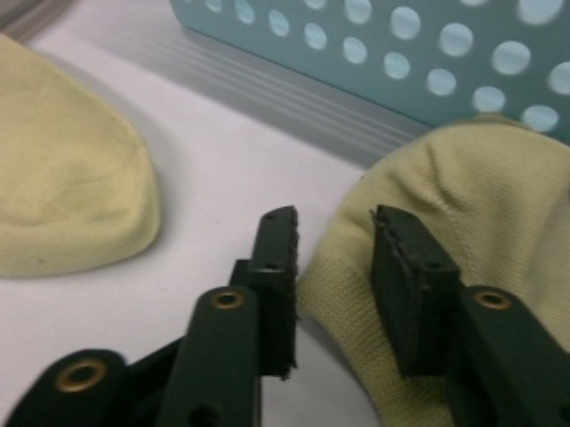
Question: What distance is the point at 307,370 from the camera at, in m? Number only.
Answer: 0.102

Question: Judging from the image, how far is the point at 307,370 from the point at 34,262, in m? Number only.
Answer: 0.088

Question: Need depth of the point at 40,64 from the camera. (in m) Number only.
Answer: 0.157

Question: Estimate the distance that separates the point at 392,402 and the point at 98,264. (in m) Number only.
Answer: 0.092

Question: Range to the point at 392,402, in m? Number only.
Answer: 0.079

Question: Is the separation between the point at 143,111 and the camera under 0.07 meters? True or false?
Answer: false

Question: How far off is the point at 34,262 from whoever took this picture, in m? Number only.
Answer: 0.121

